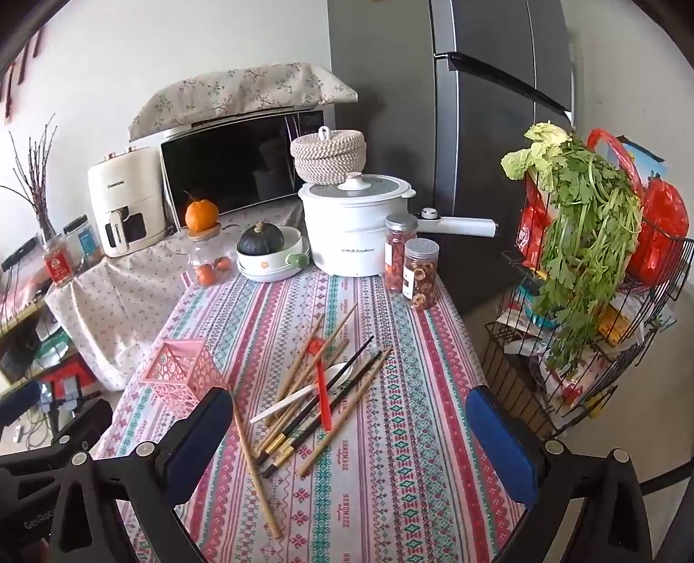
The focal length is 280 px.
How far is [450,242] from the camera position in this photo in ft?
2.296

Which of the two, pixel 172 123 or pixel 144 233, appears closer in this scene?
pixel 172 123

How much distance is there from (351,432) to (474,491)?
16.5 centimetres

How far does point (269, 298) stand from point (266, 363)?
17.7cm

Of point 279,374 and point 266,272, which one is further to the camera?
point 266,272

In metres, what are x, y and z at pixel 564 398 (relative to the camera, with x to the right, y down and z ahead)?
(0.379, 0.191, 0.343)

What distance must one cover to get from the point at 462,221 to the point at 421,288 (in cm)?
21.8

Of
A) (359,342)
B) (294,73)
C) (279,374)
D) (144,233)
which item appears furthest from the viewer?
(144,233)

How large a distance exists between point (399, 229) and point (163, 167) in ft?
1.955

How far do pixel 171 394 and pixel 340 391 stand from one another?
0.735 ft

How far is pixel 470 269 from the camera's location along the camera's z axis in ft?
2.650

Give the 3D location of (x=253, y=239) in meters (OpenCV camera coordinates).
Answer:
(-0.199, -0.093, 0.574)

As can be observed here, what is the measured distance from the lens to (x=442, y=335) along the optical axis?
1.428ft

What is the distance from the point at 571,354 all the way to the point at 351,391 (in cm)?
31.0

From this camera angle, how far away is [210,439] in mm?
81

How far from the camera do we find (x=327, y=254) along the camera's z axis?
1.867 feet

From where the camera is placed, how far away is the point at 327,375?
379 mm

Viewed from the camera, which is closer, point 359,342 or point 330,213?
point 359,342

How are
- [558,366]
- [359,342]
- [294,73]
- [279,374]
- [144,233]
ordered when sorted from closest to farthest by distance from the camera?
[558,366]
[279,374]
[359,342]
[294,73]
[144,233]

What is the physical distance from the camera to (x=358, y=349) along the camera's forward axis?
16.84 inches

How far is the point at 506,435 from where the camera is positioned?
0.223ft

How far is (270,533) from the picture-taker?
191 mm

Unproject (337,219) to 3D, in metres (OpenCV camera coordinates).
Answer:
(-0.017, -0.115, 0.509)
